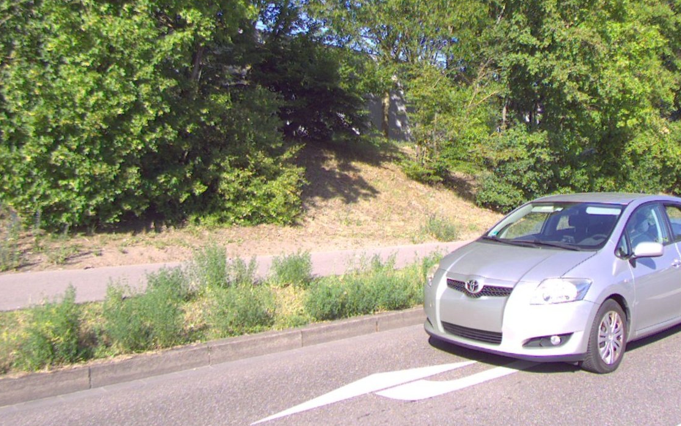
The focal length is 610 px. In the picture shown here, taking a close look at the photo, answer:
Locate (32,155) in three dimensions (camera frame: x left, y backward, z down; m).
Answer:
(4.43, -8.76, -0.79)

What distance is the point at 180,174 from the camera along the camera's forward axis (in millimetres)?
11519

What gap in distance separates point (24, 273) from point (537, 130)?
1378 centimetres

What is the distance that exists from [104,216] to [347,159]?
847 centimetres

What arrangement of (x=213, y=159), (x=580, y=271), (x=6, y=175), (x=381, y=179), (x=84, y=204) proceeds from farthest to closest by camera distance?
(x=381, y=179), (x=213, y=159), (x=84, y=204), (x=6, y=175), (x=580, y=271)

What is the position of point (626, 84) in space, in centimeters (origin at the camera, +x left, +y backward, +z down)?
(-843, -1765, -365)

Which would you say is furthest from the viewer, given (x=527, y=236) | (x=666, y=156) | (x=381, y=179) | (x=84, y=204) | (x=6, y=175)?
(x=666, y=156)

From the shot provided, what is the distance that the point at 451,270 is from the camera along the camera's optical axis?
569cm

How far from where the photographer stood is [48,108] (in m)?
8.63

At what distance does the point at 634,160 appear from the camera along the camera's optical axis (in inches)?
771

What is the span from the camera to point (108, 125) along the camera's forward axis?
927 cm

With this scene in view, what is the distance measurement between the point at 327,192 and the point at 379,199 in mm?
1456

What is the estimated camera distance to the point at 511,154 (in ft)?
53.2

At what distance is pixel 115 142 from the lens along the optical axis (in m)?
9.47

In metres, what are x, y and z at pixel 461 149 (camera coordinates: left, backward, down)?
(-3.38, -16.91, -1.73)

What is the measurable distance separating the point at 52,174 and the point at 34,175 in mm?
623

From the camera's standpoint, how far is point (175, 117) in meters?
10.3

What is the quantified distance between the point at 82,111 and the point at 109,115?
37 cm

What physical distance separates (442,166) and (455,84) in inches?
248

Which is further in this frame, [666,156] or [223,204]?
[666,156]

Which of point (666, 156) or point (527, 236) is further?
point (666, 156)

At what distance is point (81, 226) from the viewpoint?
9929 mm
